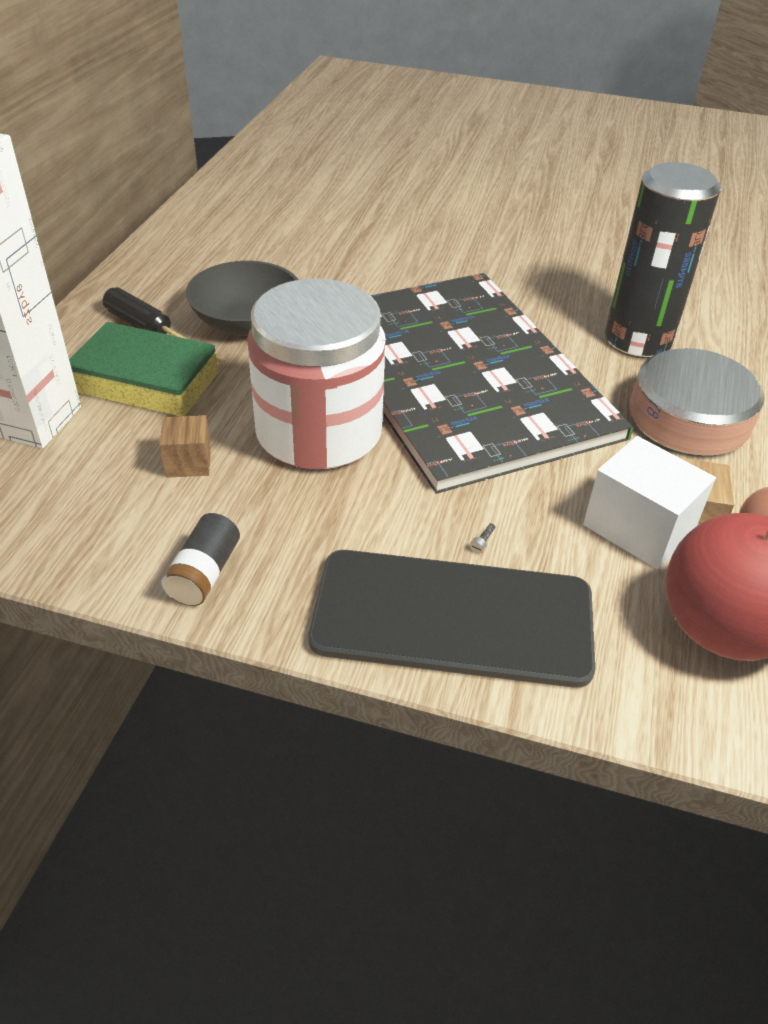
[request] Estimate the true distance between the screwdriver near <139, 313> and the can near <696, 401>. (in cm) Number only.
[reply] 41.1
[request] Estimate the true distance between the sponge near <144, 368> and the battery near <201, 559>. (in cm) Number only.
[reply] 18.7
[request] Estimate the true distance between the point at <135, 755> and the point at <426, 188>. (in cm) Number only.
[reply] 103.0
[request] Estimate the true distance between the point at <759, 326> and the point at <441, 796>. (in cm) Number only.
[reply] 95.5
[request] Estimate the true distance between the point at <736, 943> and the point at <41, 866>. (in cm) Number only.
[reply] 102.5
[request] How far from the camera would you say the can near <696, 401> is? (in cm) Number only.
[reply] 59.1
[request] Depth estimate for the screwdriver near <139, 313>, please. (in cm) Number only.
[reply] 67.8
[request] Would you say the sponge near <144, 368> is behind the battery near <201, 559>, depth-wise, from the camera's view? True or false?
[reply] True
